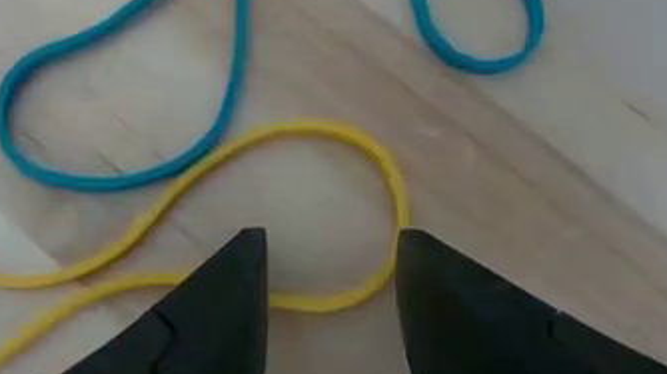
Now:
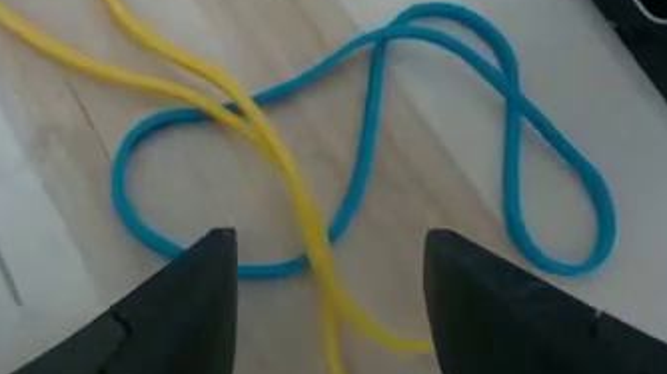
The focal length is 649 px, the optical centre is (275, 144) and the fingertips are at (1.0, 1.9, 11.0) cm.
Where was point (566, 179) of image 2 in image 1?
out of view
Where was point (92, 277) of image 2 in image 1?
[18, 228]
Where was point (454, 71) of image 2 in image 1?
out of view
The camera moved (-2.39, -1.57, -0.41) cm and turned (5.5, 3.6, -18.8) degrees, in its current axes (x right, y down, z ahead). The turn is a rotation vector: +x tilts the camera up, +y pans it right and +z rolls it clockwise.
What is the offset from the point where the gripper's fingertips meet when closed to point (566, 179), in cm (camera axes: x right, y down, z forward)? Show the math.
Same point in image 1: out of view, so can't triangulate
Estimated depth ≈ 14.5 cm
Right of the camera = (x - centre x) × depth / focal length = (566 - 275) × 14.5 / 649 = 6.5 cm
Down from the camera = (y - centre y) × depth / focal length = (179 - 144) × 14.5 / 649 = 0.8 cm
From the fingertips = (right, down, depth) - fingertips = (6.5, 0.8, 14.5) - (1.0, 1.9, 11.0) = (5.5, -1.1, 3.5) cm
Between the fingers? no
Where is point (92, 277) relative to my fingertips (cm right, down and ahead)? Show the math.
Same point in image 1: (18, 228)
Lens distortion: small
Without the rotation = (18, 228) rotated by (-5.5, -3.6, 18.8) degrees = (-57, 196)
Parallax in x = -57 - 92 = -149 px
Pixels from centre = -57 - 275 = -332 px
Depth = (focal length × move right - pixels from centre × move ahead) / parallax = (649 × (-2.39) - (-332) × (-0.41)) / (-149) = (-1551.11 - 136.12) / (-149) = -1687.23 / (-149) = 11.3 cm
Right of the camera = (x - centre x) × depth / focal length = (92 - 275) × 11.3 / 649 = -3.2 cm
Down from the camera = (y - centre y) × depth / focal length = (277 - 144) × 11.3 / 649 = 2.3 cm
From the fingertips = (right, down, depth) - fingertips = (-3.2, 2.3, 11.3) - (1.0, 1.9, 11.0) = (-4.2, 0.4, 0.3) cm
Between the fingers? maybe
